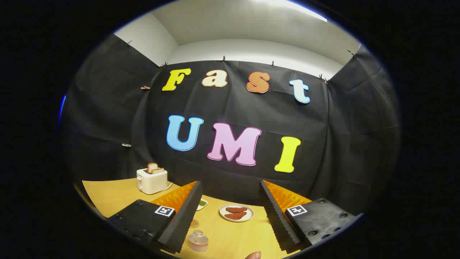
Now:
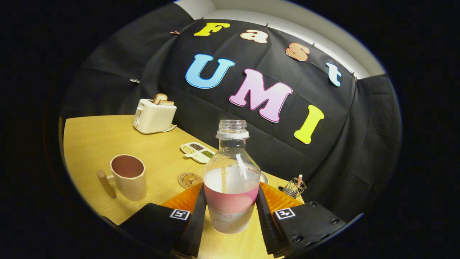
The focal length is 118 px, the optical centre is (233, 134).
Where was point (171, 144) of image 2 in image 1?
hidden
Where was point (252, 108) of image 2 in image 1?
[228, 159]
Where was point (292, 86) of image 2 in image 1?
[260, 126]
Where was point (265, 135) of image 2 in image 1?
[247, 177]
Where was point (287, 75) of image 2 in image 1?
[253, 115]
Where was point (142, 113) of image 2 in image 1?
[142, 181]
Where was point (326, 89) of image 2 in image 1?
[296, 111]
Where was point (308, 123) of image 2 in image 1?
[285, 154]
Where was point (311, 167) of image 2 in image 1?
[304, 189]
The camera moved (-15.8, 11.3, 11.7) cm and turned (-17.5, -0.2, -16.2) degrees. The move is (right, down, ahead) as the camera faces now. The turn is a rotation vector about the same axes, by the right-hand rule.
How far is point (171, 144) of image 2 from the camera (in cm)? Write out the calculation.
In image 1: hidden, so can't triangulate
Depth by eye ≈ 49.2 cm
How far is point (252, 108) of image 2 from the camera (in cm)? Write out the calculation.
In image 1: (228, 159)
Lens distortion: too large to triangulate
Depth by eye ≈ 69.5 cm
